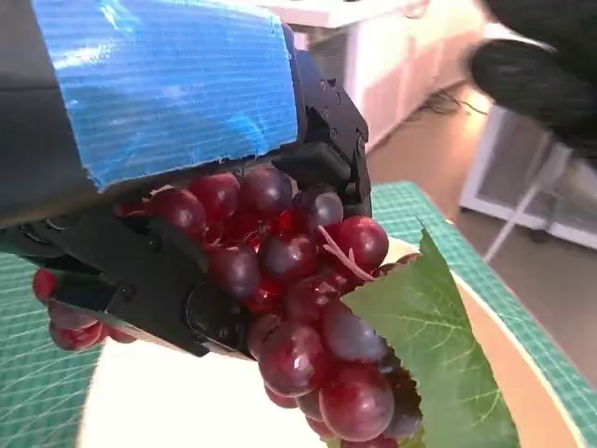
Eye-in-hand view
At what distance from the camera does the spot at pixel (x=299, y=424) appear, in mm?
220 millimetres
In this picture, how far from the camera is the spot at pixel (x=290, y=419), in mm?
223 millimetres
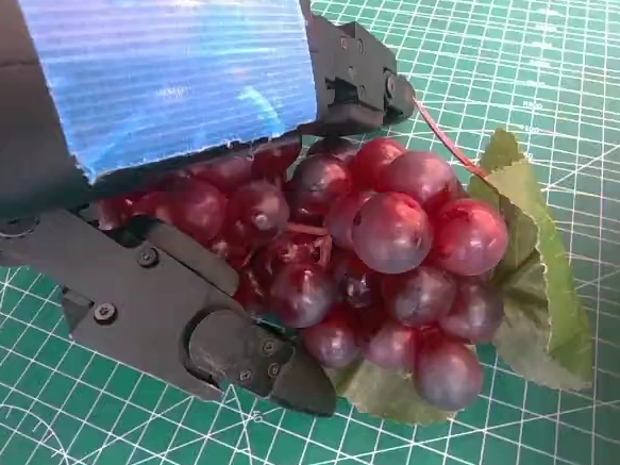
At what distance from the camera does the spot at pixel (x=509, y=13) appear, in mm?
220 millimetres
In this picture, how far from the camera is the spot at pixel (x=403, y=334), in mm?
108 millimetres
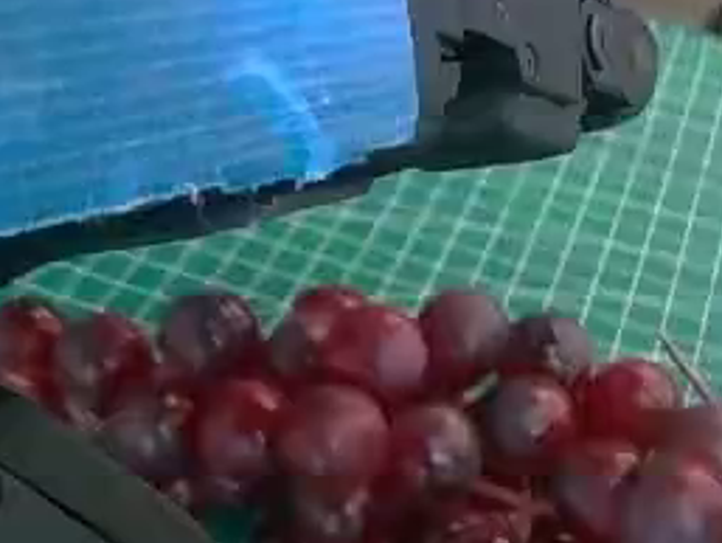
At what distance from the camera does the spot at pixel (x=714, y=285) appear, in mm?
279 millimetres
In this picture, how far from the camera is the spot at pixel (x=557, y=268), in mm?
278 millimetres
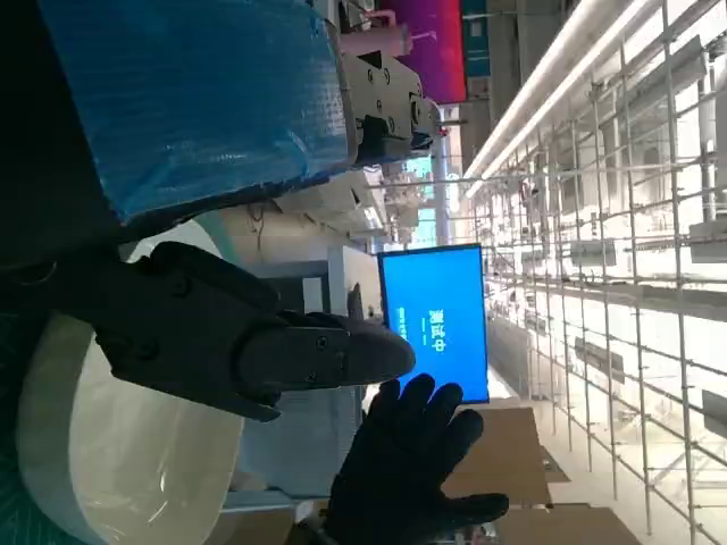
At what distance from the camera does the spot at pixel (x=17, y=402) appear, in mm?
228 millimetres
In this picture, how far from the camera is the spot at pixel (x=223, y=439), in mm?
415 millimetres
